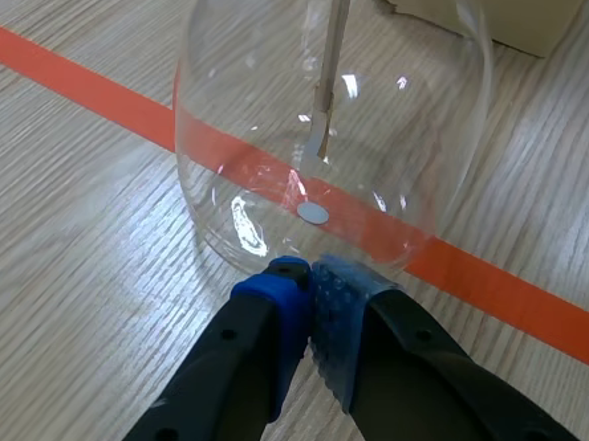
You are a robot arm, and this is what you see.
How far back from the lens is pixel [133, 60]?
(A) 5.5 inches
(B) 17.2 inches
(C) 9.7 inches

(C) 9.7 inches

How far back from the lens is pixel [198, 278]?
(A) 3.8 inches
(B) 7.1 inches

(B) 7.1 inches

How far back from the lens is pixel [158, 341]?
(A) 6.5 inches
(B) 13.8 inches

(A) 6.5 inches

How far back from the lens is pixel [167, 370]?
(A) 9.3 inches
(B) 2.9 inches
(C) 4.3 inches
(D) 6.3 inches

(D) 6.3 inches

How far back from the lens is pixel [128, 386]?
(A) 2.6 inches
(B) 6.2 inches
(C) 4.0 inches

(B) 6.2 inches

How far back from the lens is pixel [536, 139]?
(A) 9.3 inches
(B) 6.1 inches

(A) 9.3 inches

